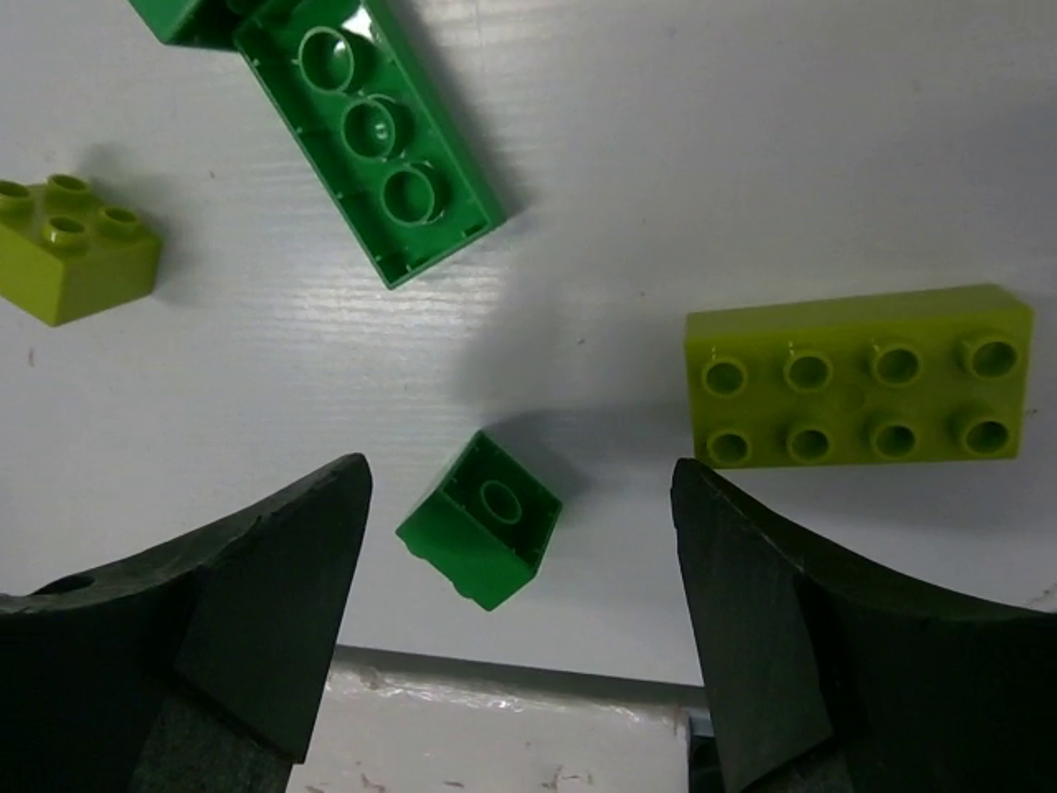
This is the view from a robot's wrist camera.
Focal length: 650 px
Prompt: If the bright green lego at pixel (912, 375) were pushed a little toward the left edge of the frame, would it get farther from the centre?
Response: No

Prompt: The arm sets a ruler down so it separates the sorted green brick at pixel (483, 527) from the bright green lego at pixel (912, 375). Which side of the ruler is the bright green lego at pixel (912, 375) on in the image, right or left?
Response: Right

